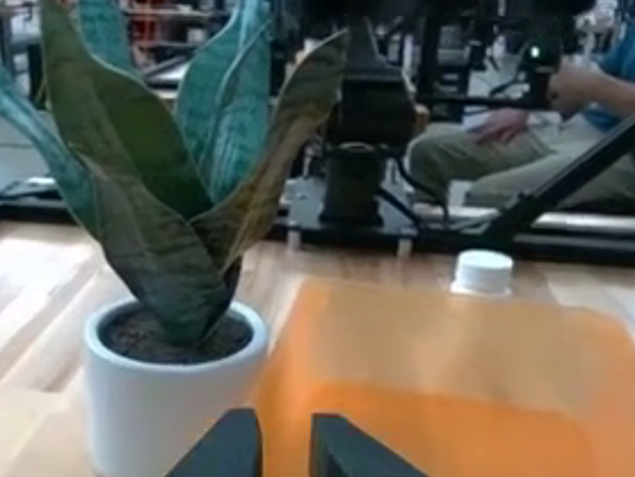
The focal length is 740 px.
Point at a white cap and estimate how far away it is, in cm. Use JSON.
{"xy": [485, 268], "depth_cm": 49.2}
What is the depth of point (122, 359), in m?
0.34
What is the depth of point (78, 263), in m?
0.64
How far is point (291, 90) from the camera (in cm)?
27.5
